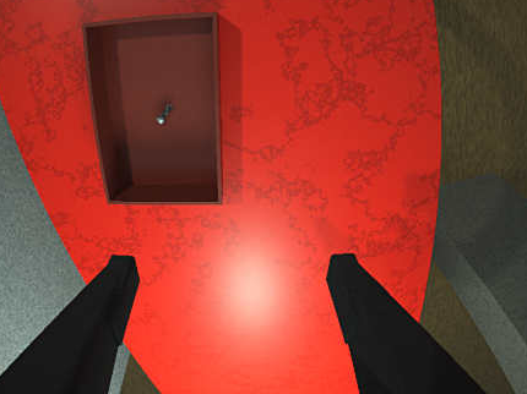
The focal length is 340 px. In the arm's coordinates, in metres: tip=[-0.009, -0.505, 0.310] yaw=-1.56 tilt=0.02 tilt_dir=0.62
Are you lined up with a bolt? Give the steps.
Bolt: at (164, 114)
Where the gripper would land: (234, 106)
Error right in the picture ≈ -0.077 m
Error up in the picture ≈ -0.006 m
Picture right, in the arm's axes = (cos(yaw), sin(yaw)) = (cos(-1.56), sin(-1.56)) = (0.011, -1.000)
Picture up, in the arm's axes = (-sin(yaw), cos(yaw)) = (1.000, 0.011)
Move = error right × picture right + error up × picture up = -0.077 × (0.011, -1.000) + (-0.006) × (1.000, 0.011) = (-0.007, 0.077) m
Goal = tip + move = (-0.009, -0.505) + (-0.007, 0.077) = (-0.016, -0.428) m
Distance to move = √((-0.007)² + 0.077²) = 0.077 m
Lined up (within 0.02 m)? 0.077 ≥ 0.02, so no
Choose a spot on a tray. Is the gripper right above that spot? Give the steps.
Tray: at (141, 94)
Where the gripper would land: (234, 106)
Error right in the picture ≈ -0.104 m
Error up in the picture ≈ 0.016 m
Picture right, in the arm's axes = (cos(yaw), sin(yaw)) = (cos(-1.56), sin(-1.56)) = (0.011, -1.000)
Picture up, in the arm's axes = (-sin(yaw), cos(yaw)) = (1.000, 0.011)
Move = error right × picture right + error up × picture up = -0.104 × (0.011, -1.000) + 0.016 × (1.000, 0.011) = (0.015, 0.104) m
Goal = tip + move = (-0.009, -0.505) + (0.015, 0.104) = (0.006, -0.401) m
Distance to move = √(0.015² + 0.104²) = 0.105 m
Lined up (within 0.02 m)? 0.105 ≥ 0.02, so no
